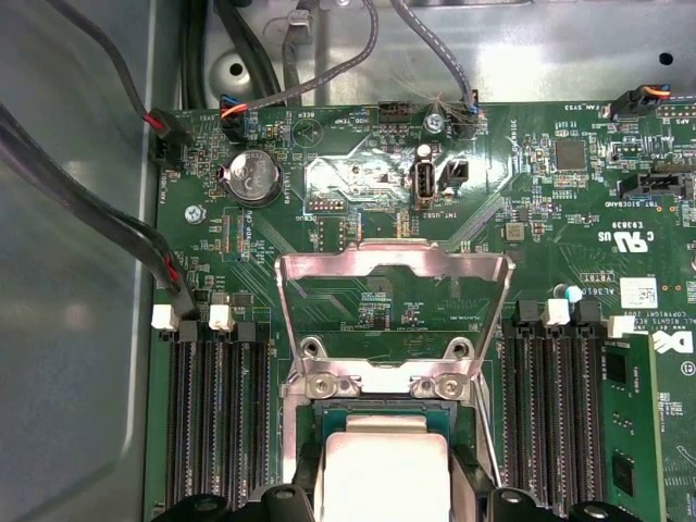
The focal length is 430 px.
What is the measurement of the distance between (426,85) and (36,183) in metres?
0.150

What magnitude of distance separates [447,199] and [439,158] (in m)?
0.017

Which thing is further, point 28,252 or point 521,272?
point 521,272

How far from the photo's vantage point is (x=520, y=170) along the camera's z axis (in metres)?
0.166

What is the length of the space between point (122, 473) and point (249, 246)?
0.093 metres

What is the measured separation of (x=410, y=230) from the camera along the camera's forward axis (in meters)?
0.166

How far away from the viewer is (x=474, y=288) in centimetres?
16.2

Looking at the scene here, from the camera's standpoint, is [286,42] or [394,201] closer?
[394,201]

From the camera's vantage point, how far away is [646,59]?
0.596 feet

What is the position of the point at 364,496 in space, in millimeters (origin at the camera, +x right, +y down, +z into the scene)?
(5, 71, 132)

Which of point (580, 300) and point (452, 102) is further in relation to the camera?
point (452, 102)

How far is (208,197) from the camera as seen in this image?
17.1 cm

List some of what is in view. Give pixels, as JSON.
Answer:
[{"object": "cpu cover", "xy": [394, 260]}]

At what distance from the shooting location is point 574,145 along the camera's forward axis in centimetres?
16.5

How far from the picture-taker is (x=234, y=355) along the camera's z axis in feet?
0.525

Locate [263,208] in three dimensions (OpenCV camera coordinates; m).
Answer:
(-0.033, -0.023, 0.169)

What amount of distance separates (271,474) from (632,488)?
120 mm

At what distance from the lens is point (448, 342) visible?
16.0 cm
